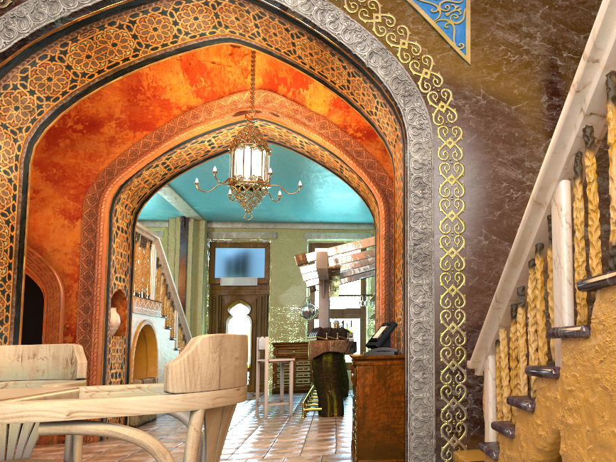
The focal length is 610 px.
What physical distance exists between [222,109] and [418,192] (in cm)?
435

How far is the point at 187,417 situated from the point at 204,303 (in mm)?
14216

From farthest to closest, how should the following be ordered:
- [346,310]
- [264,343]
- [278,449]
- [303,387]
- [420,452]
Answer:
[346,310] > [303,387] > [264,343] > [278,449] > [420,452]

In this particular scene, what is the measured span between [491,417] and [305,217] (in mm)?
12134

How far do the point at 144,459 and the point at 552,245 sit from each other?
5.36 meters

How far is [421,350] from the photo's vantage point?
17.0 feet

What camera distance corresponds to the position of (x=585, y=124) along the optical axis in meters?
2.57

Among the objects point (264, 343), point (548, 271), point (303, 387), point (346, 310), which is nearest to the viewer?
point (548, 271)

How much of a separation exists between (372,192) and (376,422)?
4.32 meters

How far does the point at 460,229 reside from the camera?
546 centimetres

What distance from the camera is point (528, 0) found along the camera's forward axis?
5.85 meters

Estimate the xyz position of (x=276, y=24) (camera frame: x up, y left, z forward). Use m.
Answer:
(1.95, 0.30, 6.23)

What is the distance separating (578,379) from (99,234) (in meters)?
7.47

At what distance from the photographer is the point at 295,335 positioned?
637 inches

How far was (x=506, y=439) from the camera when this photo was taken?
11.2ft

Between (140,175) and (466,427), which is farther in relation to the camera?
(140,175)

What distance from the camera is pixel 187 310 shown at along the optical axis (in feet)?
52.1

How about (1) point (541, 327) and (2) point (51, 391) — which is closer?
(2) point (51, 391)

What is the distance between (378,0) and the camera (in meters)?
5.90

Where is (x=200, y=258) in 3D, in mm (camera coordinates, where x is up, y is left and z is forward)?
(-723, 2611, 16339)

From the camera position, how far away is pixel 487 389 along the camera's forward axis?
4123mm

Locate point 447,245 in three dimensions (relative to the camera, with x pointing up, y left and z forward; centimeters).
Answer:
(-12, -124, 543)

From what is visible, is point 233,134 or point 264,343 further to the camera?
point 264,343
